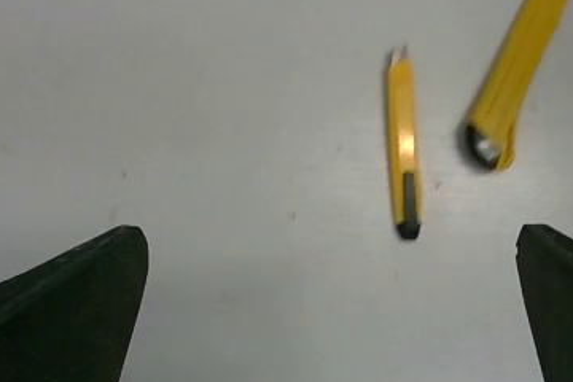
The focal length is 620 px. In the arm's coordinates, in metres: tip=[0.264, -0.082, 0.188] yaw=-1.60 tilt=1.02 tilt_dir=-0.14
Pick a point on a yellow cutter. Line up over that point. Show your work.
Yellow cutter: pixel (494, 116)
Spot straight below the gripper: (281, 242)
Gap right in the picture ≈ 0.118 m
Gap up in the picture ≈ 0.070 m
Picture right, in the arm's axes = (cos(yaw), sin(yaw)) = (cos(-1.60), sin(-1.60)) = (-0.029, -1.000)
Picture up, in the arm's axes = (-sin(yaw), cos(yaw)) = (1.000, -0.029)
Move = gap right * picture right + gap up * picture up = 0.118 * (-0.029, -1.000) + 0.070 * (1.000, -0.029) = (0.067, -0.120) m
Target = tip + move = (0.264, -0.082) + (0.067, -0.120) = (0.331, -0.202) m
Distance to move = sqrt(0.067^2 + (-0.120)^2) = 0.137 m
Lined up already (within 0.02 m)? 0.137 >= 0.02, so no
